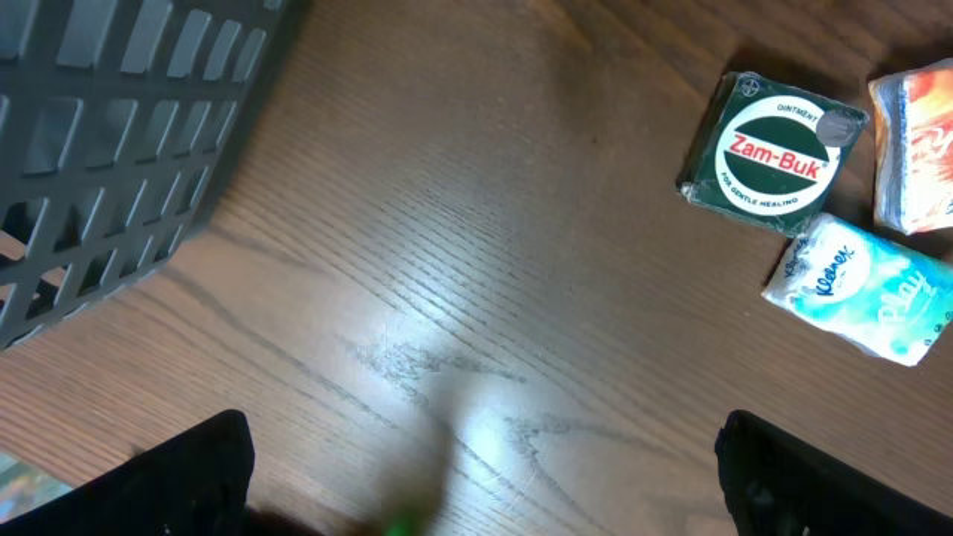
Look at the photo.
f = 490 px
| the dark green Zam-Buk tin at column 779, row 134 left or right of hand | right |
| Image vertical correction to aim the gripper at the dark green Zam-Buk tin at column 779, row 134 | up |
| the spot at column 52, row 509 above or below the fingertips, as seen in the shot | below |
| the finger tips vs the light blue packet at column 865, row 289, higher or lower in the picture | lower |
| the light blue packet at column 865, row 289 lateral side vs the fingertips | right |
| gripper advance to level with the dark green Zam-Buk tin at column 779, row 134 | 16.0 centimetres |
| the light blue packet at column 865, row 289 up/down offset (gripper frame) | down 3.9 centimetres |
